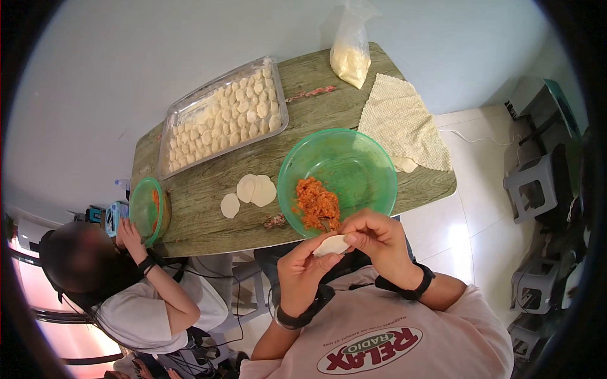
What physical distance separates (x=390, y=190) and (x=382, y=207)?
1.44 inches

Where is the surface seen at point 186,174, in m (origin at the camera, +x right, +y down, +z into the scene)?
(-0.371, -0.025, 0.559)

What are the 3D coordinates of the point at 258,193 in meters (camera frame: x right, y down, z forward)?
(-0.102, 0.028, 0.473)

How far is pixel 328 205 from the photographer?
0.411 meters

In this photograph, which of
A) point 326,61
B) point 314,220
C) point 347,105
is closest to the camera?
point 314,220

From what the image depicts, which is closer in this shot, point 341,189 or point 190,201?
point 341,189

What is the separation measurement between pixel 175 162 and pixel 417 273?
2.303 feet

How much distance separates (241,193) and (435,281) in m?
0.471

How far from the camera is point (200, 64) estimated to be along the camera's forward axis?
23.45 inches

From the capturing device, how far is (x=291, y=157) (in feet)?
1.336

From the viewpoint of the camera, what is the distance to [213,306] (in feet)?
1.777

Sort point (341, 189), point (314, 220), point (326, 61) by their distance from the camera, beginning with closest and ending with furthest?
point (314, 220) < point (341, 189) < point (326, 61)

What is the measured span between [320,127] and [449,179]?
0.366 metres

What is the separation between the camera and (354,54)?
46.7 cm

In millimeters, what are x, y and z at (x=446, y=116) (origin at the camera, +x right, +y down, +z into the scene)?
(1086, -486, 1076)

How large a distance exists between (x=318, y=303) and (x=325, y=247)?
0.375ft

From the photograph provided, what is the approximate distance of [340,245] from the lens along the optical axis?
0.811 ft

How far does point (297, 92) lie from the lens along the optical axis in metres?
0.544

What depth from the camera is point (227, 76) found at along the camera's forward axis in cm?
61.3

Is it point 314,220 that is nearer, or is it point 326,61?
point 314,220

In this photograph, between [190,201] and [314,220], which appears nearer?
[314,220]

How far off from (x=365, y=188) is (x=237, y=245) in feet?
1.122

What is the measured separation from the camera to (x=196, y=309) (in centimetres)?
40.1
